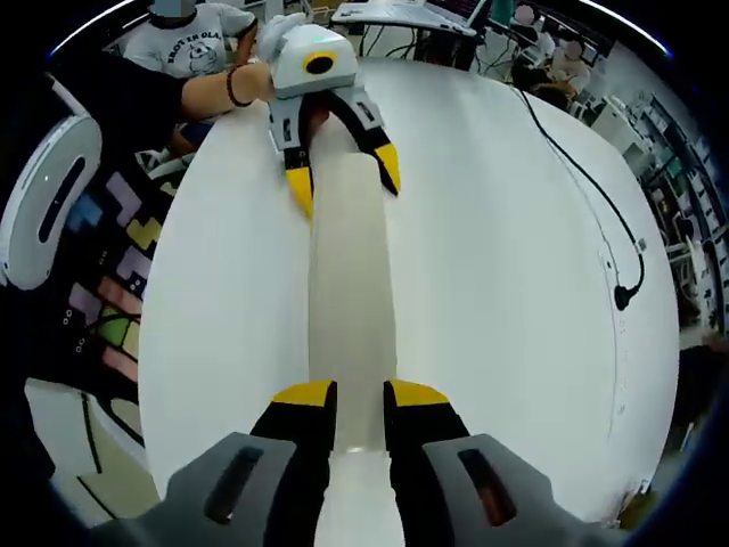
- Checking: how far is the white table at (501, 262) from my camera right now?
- 200 millimetres
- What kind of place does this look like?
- An indoor lab or workshop.
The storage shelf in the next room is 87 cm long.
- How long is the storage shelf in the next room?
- 87 cm.
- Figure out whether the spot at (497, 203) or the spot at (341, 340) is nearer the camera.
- the spot at (341, 340)
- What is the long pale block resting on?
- The white tabletop.
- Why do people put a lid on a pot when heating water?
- A lid traps heat and steam, so the water boils faster.
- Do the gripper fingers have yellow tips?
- Yes, they do.
